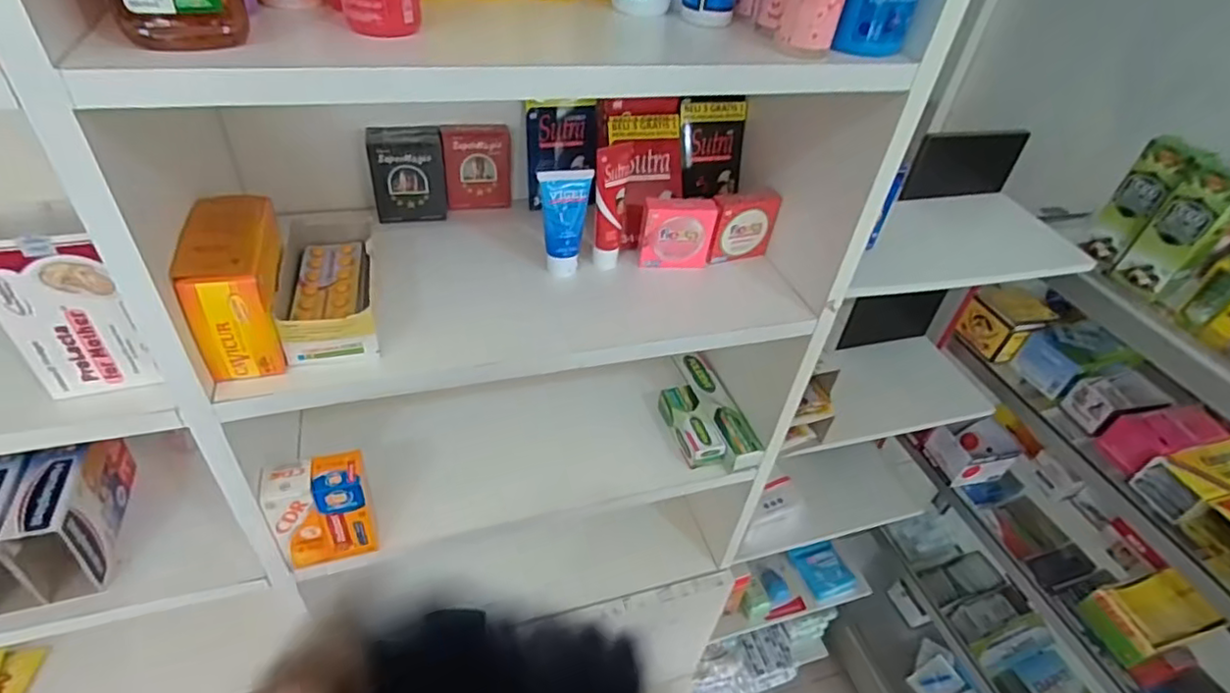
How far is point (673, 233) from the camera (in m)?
0.572
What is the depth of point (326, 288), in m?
0.468
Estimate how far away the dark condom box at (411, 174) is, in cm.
60.0
